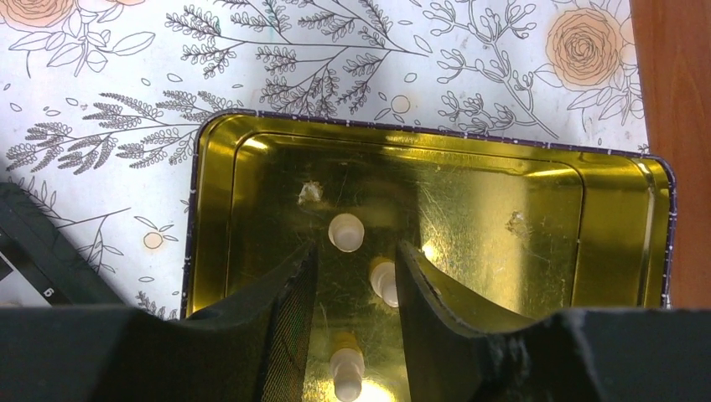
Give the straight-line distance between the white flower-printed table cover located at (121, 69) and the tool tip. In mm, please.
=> 137 mm, roughly.
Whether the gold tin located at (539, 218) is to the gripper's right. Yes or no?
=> Yes.
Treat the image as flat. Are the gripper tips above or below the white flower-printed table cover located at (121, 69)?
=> The gripper tips appear below the white flower-printed table cover located at (121, 69) in the image.
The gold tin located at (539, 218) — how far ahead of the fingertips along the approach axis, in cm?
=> Looks like 2.7 cm.
